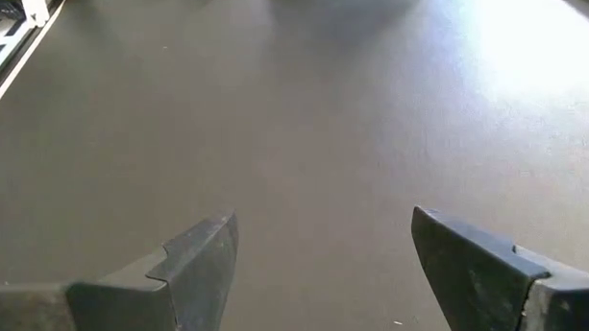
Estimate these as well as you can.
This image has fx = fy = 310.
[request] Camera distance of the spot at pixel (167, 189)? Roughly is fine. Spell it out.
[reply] twenty-five centimetres
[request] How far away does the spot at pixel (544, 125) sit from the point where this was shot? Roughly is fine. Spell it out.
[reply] twenty-six centimetres
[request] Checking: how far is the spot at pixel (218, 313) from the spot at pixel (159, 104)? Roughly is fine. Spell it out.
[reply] twenty-eight centimetres
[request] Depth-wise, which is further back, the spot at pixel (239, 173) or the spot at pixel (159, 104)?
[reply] the spot at pixel (159, 104)
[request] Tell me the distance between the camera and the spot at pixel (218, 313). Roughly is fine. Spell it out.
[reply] nine centimetres
